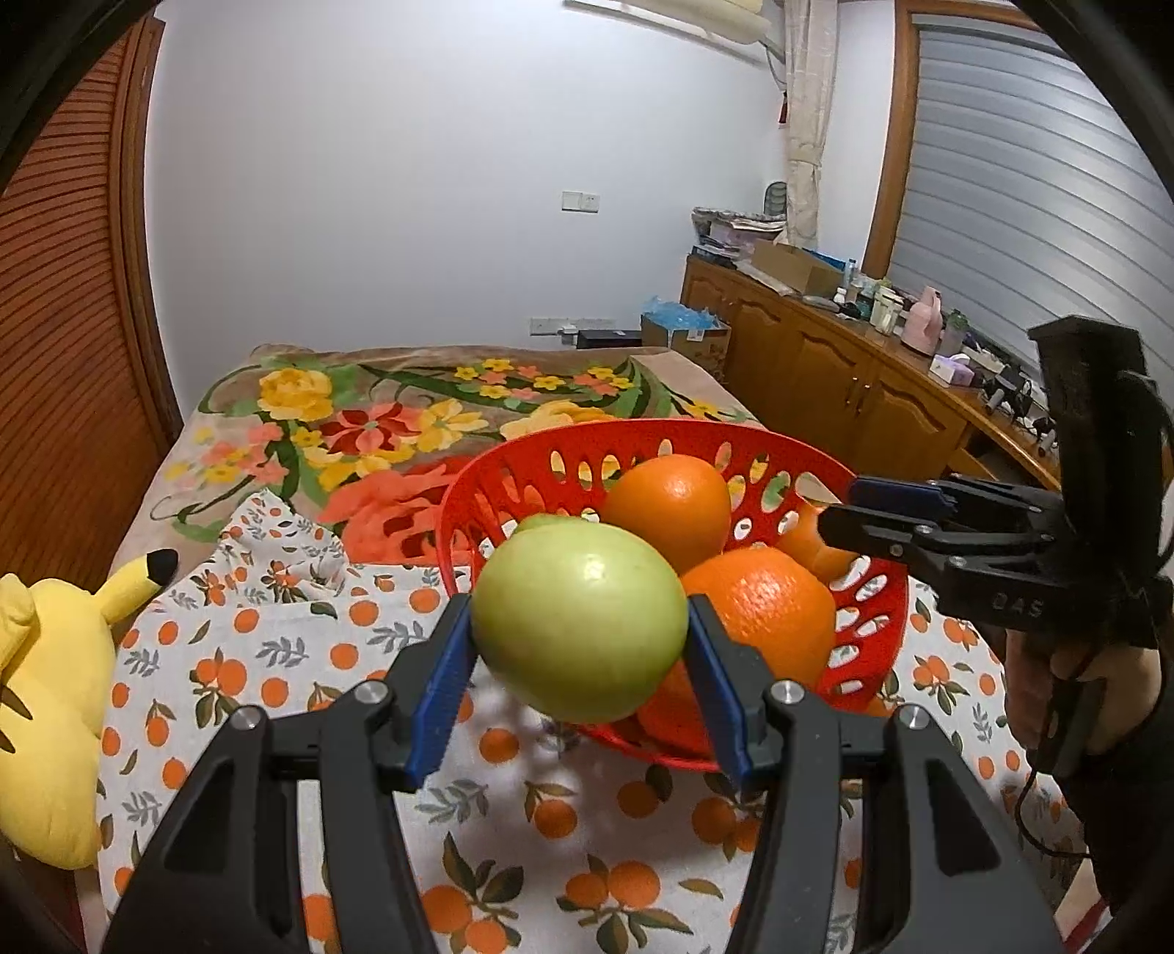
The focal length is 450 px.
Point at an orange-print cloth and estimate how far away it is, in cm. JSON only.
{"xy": [544, 839], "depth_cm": 16.6}
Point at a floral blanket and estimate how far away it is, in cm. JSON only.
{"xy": [360, 439], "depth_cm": 86.7}
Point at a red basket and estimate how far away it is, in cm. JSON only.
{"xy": [515, 481], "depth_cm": 26.3}
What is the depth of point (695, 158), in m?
1.669
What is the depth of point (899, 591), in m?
0.189
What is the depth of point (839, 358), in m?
1.302
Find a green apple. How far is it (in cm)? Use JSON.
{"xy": [580, 614], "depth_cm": 8.9}
